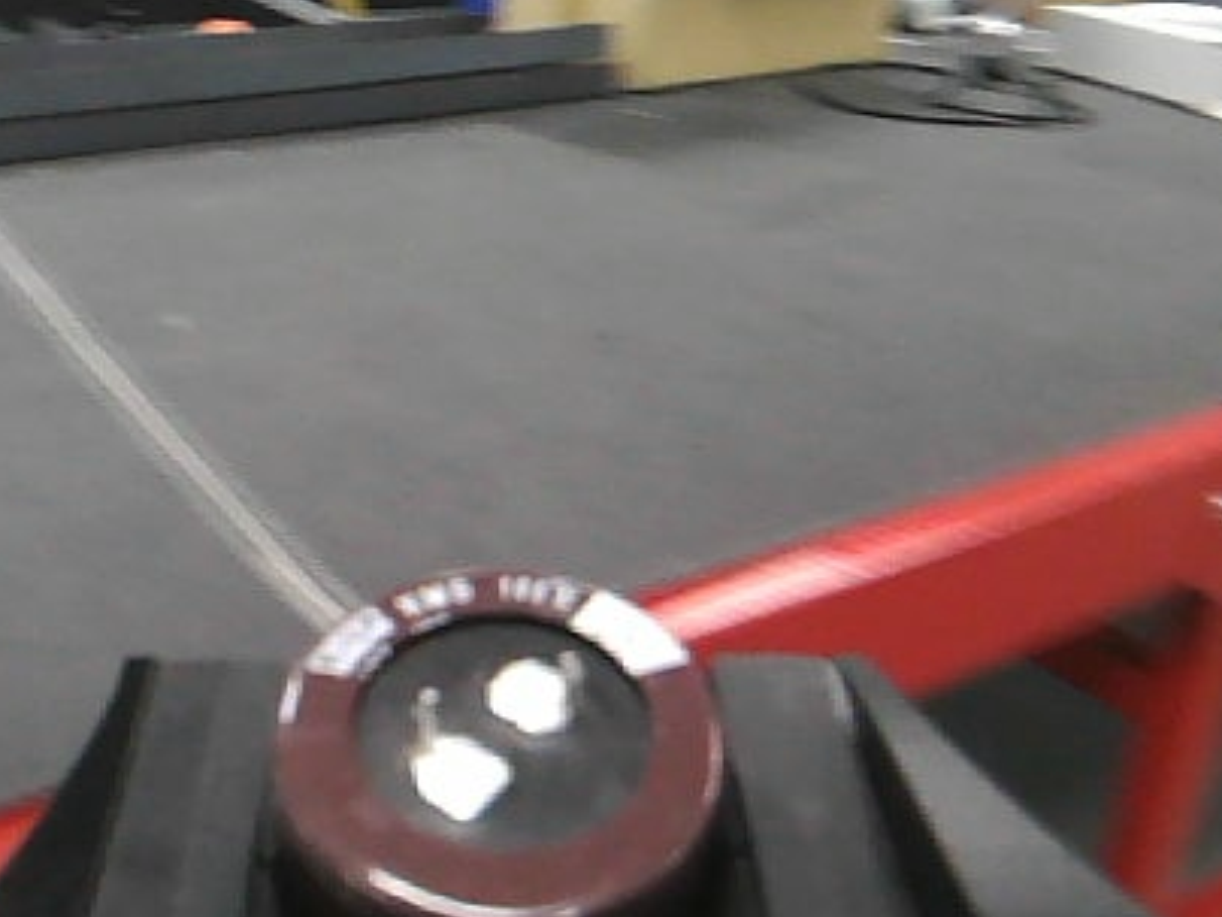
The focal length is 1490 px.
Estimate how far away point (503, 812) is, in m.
0.094
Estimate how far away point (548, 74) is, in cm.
167.6
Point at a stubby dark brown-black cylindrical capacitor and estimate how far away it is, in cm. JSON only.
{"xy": [503, 739], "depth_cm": 9.9}
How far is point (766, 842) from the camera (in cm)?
9.1
